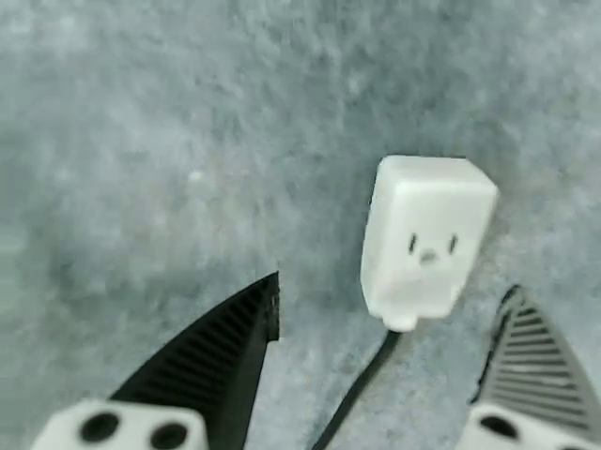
For the spot at pixel (173, 314) versus the spot at pixel (498, 182), the deeper object is the spot at pixel (173, 314).
Of the spot at pixel (26, 67) and the spot at pixel (438, 369), the camera is closer to the spot at pixel (26, 67).
Of the pair the spot at pixel (259, 217) and the spot at pixel (395, 25), the one farther out is the spot at pixel (259, 217).
The white outlet socket seen at (428, 233) lies at roughly 123 mm from the camera.
The depth of the spot at pixel (80, 45) is 113 mm.
